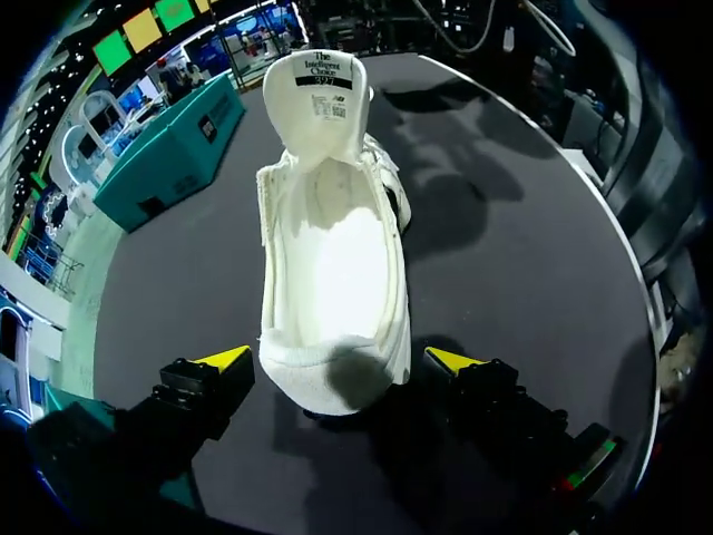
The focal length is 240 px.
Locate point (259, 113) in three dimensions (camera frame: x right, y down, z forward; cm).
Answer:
(-22.9, -39.1, 47.6)

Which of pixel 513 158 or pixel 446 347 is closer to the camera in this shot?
pixel 446 347

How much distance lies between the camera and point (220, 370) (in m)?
0.07

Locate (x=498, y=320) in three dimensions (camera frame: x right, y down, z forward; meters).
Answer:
(0.128, 0.046, 0.169)

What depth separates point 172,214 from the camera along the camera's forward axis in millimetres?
345

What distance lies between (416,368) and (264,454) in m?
0.16

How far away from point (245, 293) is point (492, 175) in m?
0.32

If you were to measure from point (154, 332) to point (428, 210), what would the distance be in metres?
0.38

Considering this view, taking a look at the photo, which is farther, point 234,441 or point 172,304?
point 172,304

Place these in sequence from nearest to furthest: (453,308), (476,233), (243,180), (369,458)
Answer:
(369,458)
(453,308)
(476,233)
(243,180)

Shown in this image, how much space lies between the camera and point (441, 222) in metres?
0.22

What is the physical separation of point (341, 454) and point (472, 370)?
14.3cm

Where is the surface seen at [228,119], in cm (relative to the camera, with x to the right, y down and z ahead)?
(-28.4, -34.9, 42.6)

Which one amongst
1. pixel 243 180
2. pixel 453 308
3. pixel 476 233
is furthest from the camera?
pixel 243 180

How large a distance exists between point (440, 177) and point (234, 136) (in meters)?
0.45

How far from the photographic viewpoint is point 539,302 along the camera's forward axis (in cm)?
16.4

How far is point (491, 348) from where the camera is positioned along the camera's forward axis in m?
0.16

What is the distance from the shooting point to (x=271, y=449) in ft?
0.50

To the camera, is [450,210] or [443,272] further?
[450,210]

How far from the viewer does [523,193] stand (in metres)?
0.22

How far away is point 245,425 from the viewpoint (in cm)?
16.6

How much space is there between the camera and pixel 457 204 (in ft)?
0.75

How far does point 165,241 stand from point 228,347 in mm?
253
